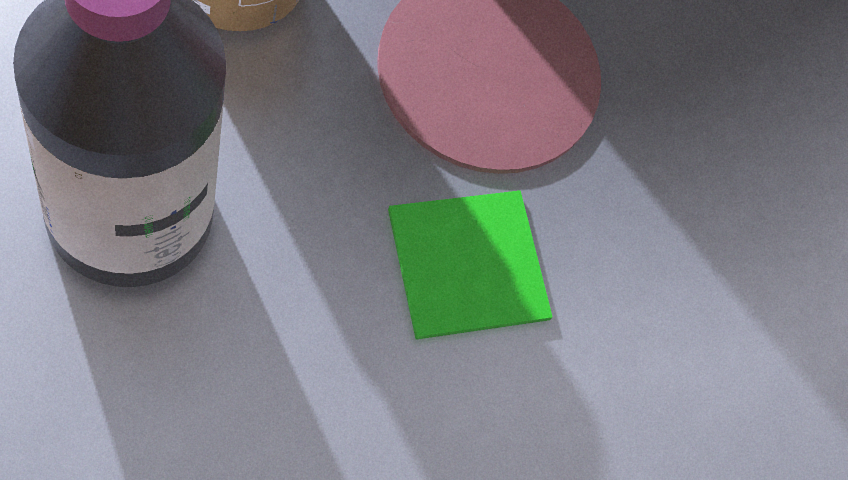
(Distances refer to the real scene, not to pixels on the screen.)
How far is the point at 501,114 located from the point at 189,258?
0.486ft

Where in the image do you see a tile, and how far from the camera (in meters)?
[468,264], 0.528 meters

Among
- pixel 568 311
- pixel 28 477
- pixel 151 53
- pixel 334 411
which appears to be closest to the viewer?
pixel 151 53

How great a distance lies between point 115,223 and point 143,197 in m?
0.023

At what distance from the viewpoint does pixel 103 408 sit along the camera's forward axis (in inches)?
18.97

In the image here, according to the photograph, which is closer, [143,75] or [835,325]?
[143,75]

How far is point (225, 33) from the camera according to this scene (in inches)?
21.75

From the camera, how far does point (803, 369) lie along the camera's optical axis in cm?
54.2

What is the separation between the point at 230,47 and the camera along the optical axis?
550 millimetres

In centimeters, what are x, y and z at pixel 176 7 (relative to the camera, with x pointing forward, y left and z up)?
(39.1, 7.5, 7.0)

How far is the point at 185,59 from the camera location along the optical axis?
0.393m

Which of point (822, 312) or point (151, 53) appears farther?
point (822, 312)

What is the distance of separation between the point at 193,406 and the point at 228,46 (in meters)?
0.157

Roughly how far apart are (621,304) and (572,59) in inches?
4.49

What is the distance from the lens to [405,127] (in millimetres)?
549

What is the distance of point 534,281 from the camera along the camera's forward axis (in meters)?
0.530

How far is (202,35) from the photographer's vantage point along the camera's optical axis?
0.404 m

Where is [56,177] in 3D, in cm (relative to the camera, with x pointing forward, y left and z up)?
(42.6, 12.0, 2.0)
